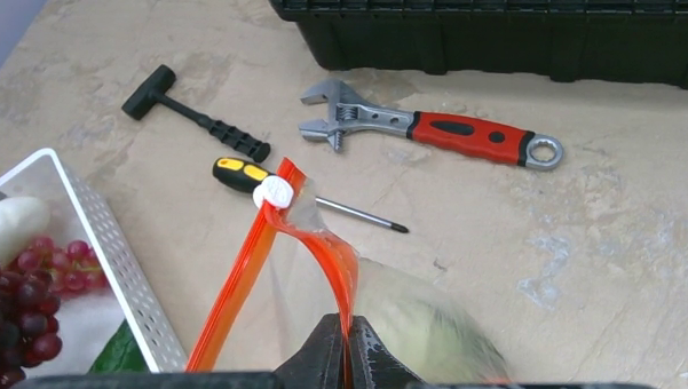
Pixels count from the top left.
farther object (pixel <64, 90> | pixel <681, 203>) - pixel <64, 90>
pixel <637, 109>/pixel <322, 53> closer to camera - pixel <637, 109>
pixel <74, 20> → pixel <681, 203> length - 792 millimetres
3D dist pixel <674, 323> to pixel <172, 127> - 509 millimetres
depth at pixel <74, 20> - 735 millimetres
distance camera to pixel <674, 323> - 334 millimetres
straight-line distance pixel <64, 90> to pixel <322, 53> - 375 millimetres
